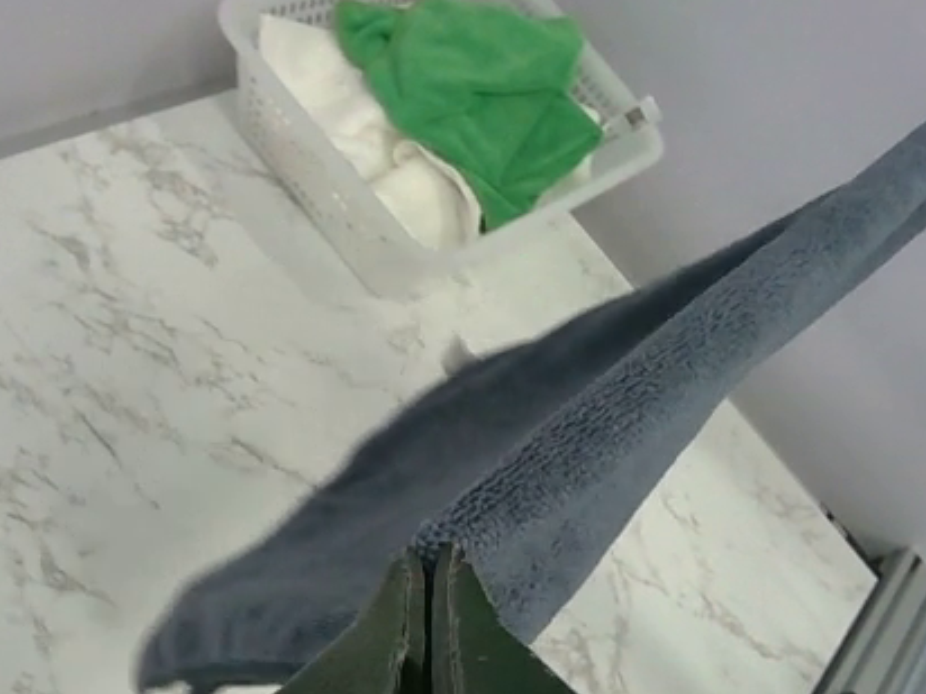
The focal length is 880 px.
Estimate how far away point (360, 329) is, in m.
0.687
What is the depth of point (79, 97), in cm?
64.6
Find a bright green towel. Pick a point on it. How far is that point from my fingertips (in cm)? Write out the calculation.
Where the fingertips would meet: at (427, 560), depth ≈ 14.9 cm
Bright green towel: at (473, 77), depth ≈ 70.6 cm
Forward = object depth - fingertip depth = 70.6 - 14.9 = 55.7 cm
Right of the fingertips ≈ 3.0 cm
Down from the fingertips ≈ -31.9 cm
Straight-line distance = √(forward² + right² + down²) = √(55.7² + 3.0² + (-31.9)²) = 64.3 cm
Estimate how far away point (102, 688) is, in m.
0.496
